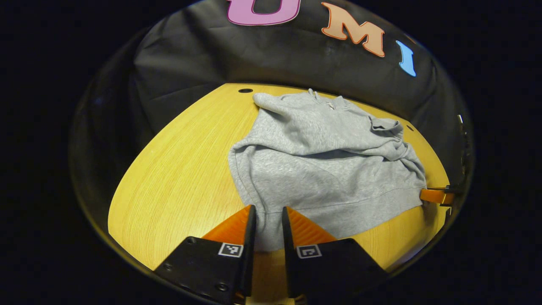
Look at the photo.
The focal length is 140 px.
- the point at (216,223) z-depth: 13.1 cm
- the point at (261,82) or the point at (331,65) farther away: The point at (261,82)
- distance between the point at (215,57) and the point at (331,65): 50.0 cm
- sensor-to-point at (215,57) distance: 41.1 cm
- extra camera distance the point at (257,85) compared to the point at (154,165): 33.5 cm
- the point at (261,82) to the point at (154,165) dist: 55.6 cm
